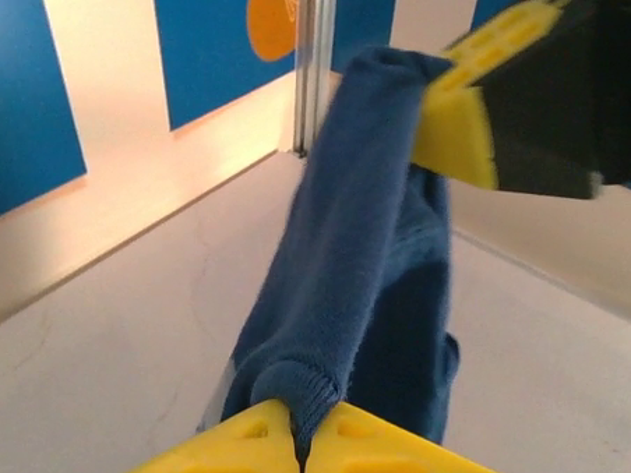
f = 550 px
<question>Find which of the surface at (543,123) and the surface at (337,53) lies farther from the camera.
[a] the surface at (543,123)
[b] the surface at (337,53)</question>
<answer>[b]</answer>
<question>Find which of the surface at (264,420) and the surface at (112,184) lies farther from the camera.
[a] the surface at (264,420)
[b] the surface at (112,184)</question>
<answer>[b]</answer>
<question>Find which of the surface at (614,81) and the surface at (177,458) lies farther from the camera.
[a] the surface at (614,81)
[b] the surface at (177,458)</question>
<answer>[a]</answer>
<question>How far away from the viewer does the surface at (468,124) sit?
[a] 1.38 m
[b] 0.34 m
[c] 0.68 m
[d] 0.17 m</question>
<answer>[d]</answer>
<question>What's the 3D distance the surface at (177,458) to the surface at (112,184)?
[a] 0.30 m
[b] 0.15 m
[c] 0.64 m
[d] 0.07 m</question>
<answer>[c]</answer>
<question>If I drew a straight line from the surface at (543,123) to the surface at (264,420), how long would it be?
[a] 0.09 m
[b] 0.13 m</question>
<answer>[b]</answer>
